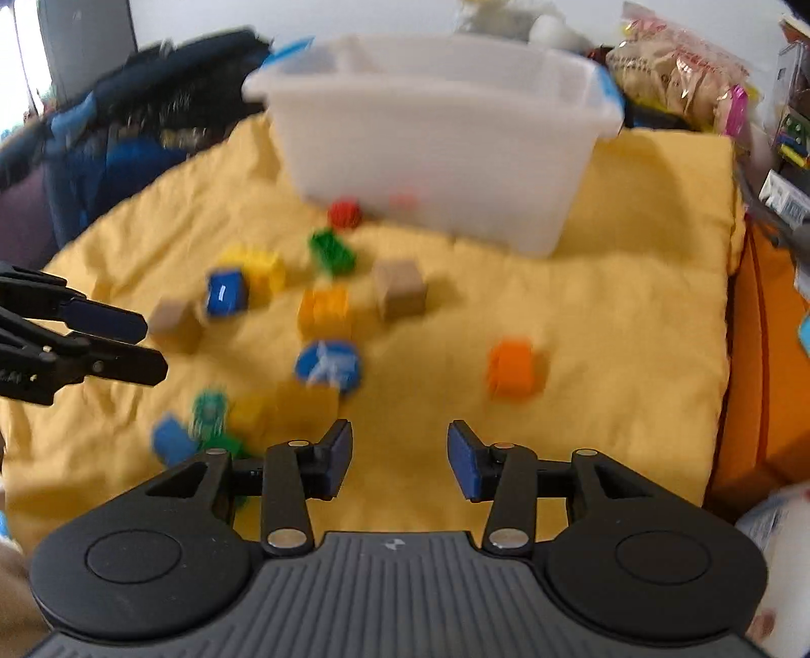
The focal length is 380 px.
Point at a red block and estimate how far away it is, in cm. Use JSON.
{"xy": [346, 213], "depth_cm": 29.7}
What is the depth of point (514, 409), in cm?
20.6
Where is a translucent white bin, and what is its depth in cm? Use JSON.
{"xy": [446, 137], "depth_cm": 22.0}
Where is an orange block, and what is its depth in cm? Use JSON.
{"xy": [512, 368], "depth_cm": 20.8}
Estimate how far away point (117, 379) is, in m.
0.137
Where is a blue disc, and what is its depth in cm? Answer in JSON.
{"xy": [329, 365], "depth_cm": 22.0}
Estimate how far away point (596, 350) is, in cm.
22.7
